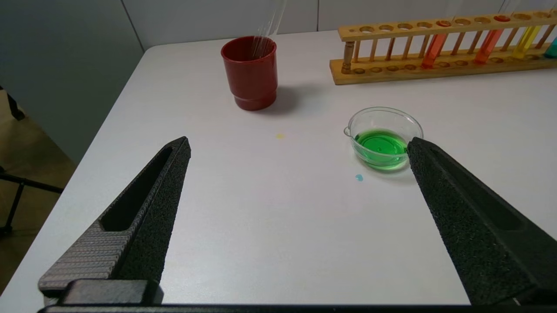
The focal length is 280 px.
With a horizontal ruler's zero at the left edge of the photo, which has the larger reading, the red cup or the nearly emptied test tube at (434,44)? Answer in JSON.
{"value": "the nearly emptied test tube"}
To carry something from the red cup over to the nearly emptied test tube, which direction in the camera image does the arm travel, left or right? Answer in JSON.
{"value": "right"}
